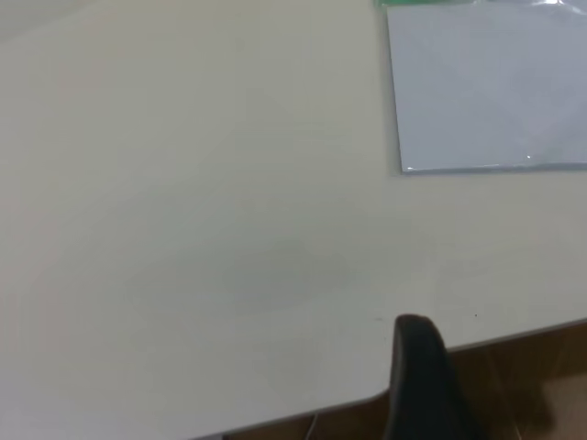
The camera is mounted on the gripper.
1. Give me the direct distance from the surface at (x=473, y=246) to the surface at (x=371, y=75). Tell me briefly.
About 8.4in, straight-line.
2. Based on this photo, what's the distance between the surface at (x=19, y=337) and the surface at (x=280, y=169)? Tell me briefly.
Approximately 10.8in.
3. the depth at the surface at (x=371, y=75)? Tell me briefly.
Around 23.4in.
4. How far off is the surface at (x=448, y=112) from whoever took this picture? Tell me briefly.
Estimated at 22.4in.
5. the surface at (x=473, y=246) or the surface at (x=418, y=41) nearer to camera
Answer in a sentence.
That would be the surface at (x=473, y=246).
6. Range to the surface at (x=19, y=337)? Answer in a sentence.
It's 19.1in away.
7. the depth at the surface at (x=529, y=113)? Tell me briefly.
22.0in from the camera.
